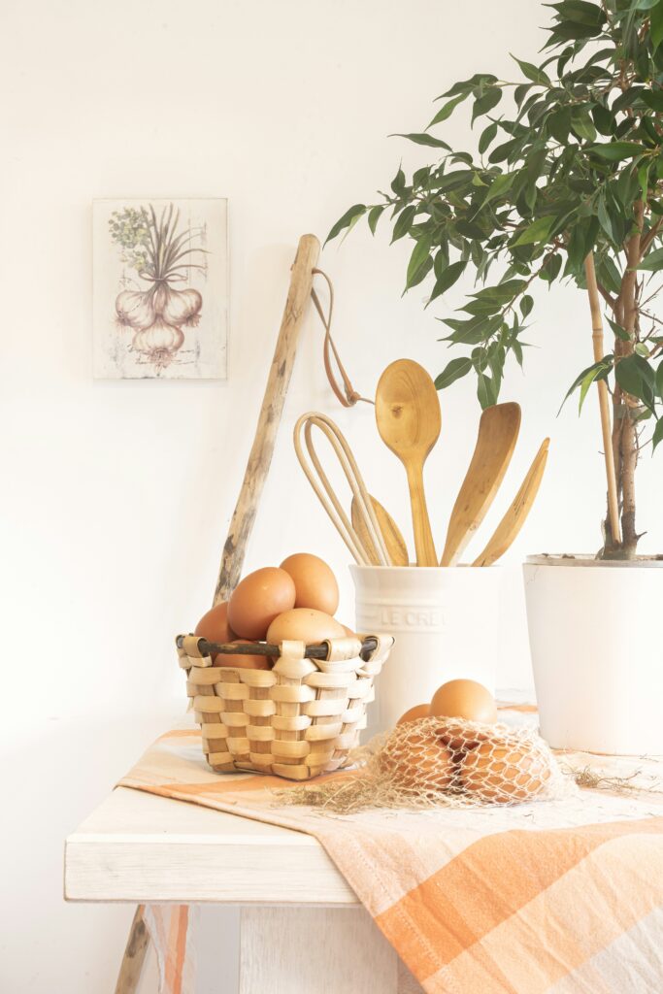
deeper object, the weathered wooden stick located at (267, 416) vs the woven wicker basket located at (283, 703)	the weathered wooden stick
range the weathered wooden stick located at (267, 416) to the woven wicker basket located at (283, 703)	0.511 m
